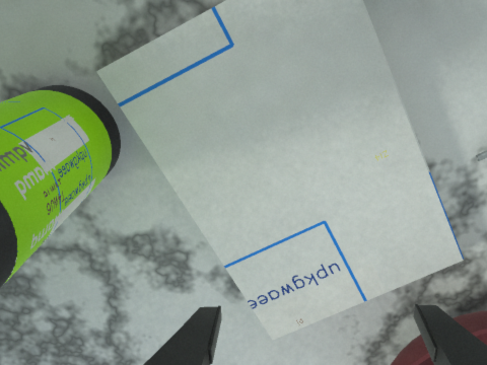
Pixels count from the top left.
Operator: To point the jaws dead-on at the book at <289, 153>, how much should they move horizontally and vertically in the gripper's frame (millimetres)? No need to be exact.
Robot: 7 left, then 14 up
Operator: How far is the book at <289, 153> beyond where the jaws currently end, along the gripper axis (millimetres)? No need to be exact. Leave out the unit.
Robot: 110
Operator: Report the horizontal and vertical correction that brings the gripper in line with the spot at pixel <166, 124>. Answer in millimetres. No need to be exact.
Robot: 68 left, then 30 up
